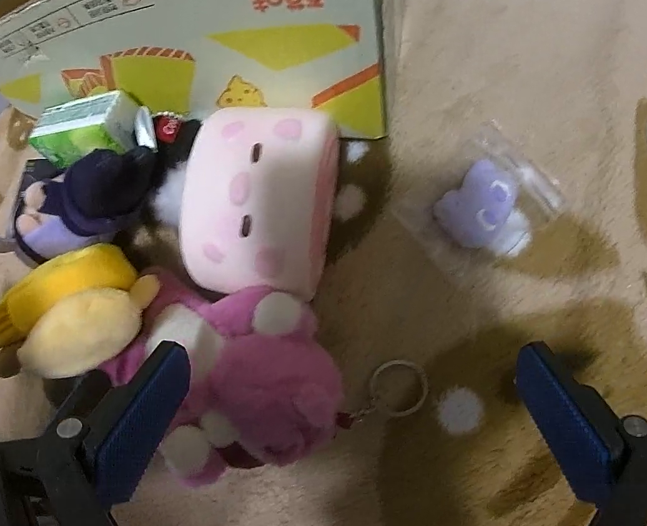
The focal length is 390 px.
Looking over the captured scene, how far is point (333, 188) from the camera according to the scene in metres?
0.16

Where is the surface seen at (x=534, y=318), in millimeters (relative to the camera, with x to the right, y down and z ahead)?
(91, 26, 149)

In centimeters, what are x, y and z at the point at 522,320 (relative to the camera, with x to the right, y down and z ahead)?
(8.5, 2.6, 15.0)

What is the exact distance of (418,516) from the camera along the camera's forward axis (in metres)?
0.14

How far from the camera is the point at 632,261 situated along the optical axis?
0.14 meters

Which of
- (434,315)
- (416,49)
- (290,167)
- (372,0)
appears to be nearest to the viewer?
(372,0)

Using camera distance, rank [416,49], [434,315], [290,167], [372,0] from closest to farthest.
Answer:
[372,0], [290,167], [434,315], [416,49]

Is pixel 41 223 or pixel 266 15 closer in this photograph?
pixel 266 15

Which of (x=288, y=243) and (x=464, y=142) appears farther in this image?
(x=464, y=142)

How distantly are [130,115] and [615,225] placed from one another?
0.799 ft

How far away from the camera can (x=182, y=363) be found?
0.351 feet

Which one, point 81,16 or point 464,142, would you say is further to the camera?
point 464,142

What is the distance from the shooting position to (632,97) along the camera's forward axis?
160 mm

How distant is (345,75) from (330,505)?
0.599 feet

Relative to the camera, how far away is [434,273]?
0.16 metres

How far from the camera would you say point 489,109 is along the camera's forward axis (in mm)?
175

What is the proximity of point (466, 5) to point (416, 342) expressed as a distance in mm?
211

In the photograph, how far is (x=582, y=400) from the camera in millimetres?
71

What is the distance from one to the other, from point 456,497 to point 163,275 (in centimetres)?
15.9

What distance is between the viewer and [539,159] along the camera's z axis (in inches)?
6.45

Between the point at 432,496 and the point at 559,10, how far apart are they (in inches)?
11.90

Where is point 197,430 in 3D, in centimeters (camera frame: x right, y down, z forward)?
(-4.3, 5.6, 11.7)

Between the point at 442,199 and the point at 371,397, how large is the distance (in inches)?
3.63
